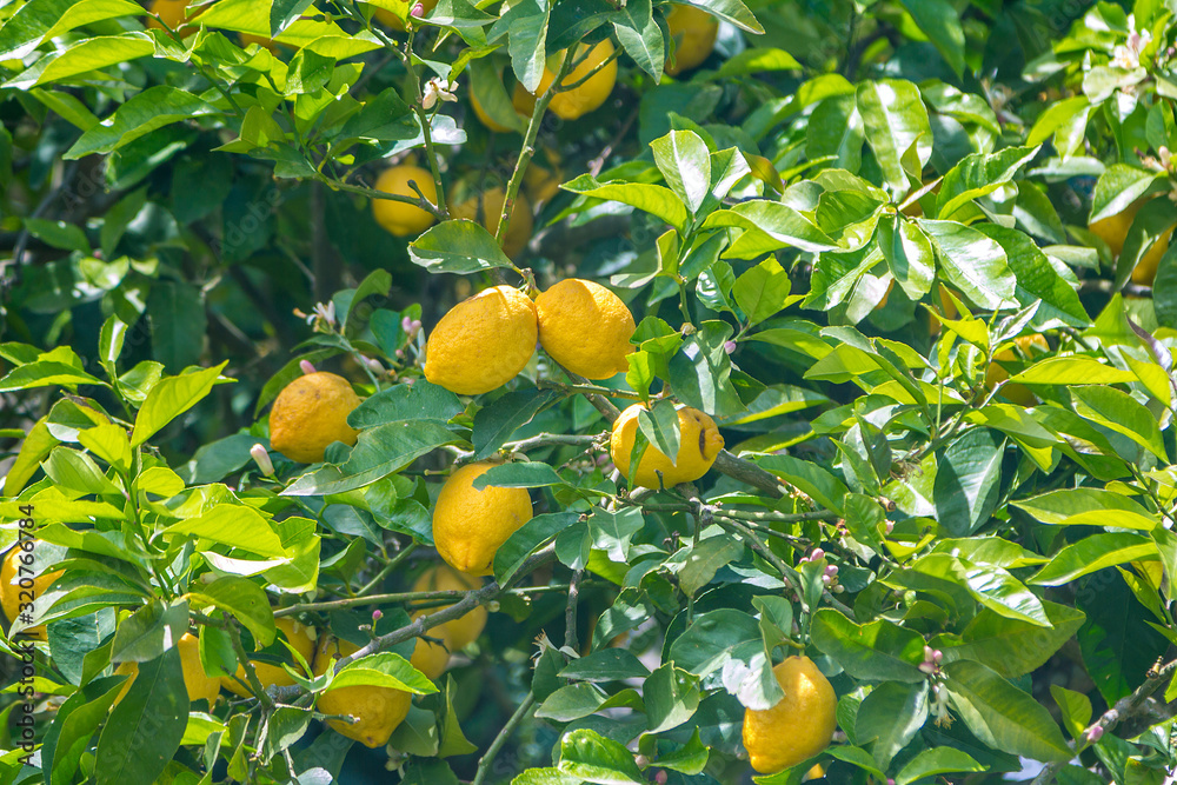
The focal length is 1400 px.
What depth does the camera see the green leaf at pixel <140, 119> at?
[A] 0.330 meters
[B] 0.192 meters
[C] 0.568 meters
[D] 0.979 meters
[D] 0.979 meters
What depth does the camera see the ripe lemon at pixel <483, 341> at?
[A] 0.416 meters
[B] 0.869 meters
[B] 0.869 meters
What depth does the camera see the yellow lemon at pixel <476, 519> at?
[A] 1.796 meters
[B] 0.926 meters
[B] 0.926 meters
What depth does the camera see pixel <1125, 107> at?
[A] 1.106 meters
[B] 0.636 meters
[A] 1.106 meters
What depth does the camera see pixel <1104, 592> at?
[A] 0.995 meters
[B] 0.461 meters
[A] 0.995 meters
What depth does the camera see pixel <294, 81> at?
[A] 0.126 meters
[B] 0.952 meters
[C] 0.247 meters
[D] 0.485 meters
[B] 0.952 meters
